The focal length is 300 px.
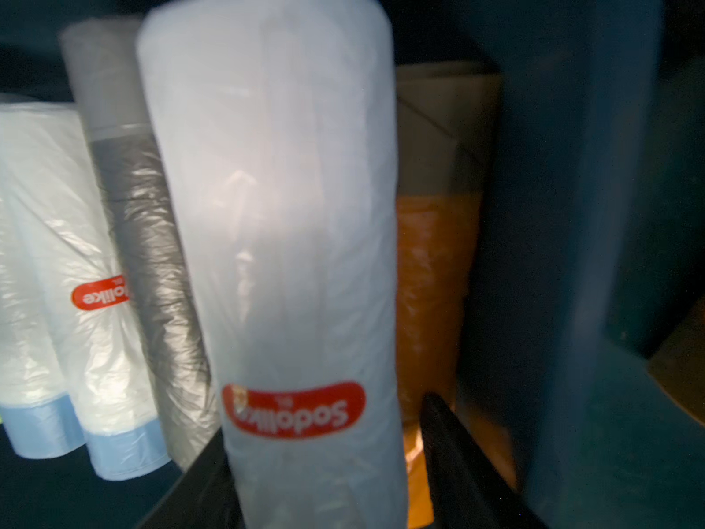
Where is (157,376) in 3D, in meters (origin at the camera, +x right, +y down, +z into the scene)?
(-0.076, 0.040, 0.110)

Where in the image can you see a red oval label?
[294,422]

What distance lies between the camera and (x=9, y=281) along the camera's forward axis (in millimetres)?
105

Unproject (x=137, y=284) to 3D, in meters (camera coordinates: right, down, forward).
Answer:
(-0.076, 0.006, 0.099)

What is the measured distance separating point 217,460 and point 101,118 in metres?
0.097

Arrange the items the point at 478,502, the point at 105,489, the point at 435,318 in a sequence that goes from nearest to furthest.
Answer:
1. the point at 478,502
2. the point at 435,318
3. the point at 105,489

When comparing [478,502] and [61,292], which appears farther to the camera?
[61,292]

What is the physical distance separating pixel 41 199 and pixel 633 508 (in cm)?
29.2

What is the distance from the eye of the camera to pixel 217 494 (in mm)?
62

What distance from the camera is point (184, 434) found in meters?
0.115

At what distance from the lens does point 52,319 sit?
10.3 cm

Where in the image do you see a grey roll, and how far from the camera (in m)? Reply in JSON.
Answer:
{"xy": [143, 219], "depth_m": 0.092}

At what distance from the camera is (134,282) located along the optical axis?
0.099m

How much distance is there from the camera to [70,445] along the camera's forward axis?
131 mm

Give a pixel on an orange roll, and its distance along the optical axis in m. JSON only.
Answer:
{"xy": [432, 274], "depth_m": 0.083}

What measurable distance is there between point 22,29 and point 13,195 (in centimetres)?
6.5

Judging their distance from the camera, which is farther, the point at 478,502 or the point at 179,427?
the point at 179,427

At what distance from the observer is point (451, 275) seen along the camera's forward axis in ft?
0.279

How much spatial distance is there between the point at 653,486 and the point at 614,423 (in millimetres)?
41

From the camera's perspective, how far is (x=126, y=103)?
0.081 metres
